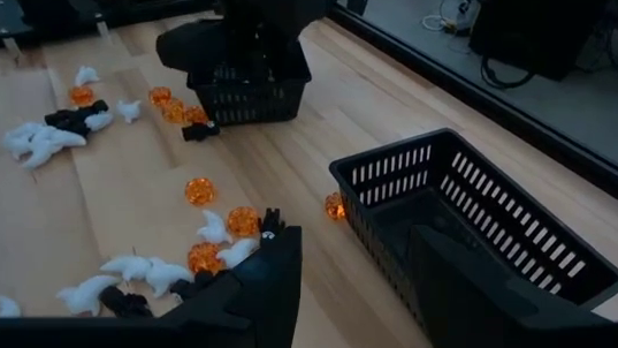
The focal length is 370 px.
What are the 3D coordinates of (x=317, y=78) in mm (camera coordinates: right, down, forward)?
(10, -115, 455)

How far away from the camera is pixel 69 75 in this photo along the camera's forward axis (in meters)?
0.45

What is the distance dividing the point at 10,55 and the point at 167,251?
0.40 metres

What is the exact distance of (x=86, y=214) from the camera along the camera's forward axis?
0.29 metres

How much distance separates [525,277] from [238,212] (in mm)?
213

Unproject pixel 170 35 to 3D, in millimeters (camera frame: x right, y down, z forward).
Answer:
(-118, -119, 324)

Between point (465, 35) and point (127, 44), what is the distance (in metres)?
2.62

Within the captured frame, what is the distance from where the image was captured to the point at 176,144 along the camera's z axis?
1.181 feet

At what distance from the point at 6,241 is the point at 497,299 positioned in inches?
13.00

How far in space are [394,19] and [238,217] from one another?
9.371ft

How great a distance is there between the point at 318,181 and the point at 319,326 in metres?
0.13

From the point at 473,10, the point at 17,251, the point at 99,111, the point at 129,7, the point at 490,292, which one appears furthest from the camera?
the point at 473,10

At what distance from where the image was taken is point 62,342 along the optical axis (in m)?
0.04

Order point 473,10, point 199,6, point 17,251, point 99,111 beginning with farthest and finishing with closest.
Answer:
point 473,10 > point 199,6 > point 99,111 > point 17,251

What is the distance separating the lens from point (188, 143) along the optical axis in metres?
0.36

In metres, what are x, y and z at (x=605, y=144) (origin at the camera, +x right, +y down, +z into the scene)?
(1.454, -0.144, 1.758)

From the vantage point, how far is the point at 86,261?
265 millimetres

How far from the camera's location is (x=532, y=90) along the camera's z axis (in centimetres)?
211.3

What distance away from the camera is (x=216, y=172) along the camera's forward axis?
0.33 meters

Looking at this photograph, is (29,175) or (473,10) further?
(473,10)

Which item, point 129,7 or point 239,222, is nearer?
point 239,222

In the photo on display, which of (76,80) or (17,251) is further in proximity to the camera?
(76,80)

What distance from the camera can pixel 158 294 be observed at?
0.25 meters
